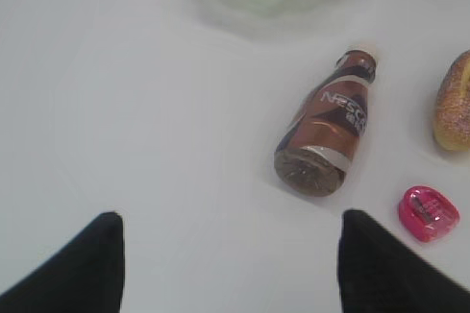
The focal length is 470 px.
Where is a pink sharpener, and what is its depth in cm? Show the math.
Location: (428, 215)
Edges: (409, 230), (443, 196)
Apparent span = √((443 - 409)² + (230 - 196)²) = 48 px
True span ≈ 3.8 cm
Distance = focal length · true span / apparent span = 470 · 3.8 / 48 = 37.2 cm
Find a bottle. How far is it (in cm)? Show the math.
Location: (314, 155)
Edges: (302, 106), (360, 135)
Apparent span = √((360 - 302)² + (135 - 106)²) = 65 px
True span ≈ 5.2 cm
Distance = focal length · true span / apparent span = 470 · 5.2 / 65 = 37.6 cm
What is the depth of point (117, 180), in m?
0.409
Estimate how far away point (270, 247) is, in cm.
36.7
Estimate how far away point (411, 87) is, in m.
0.466
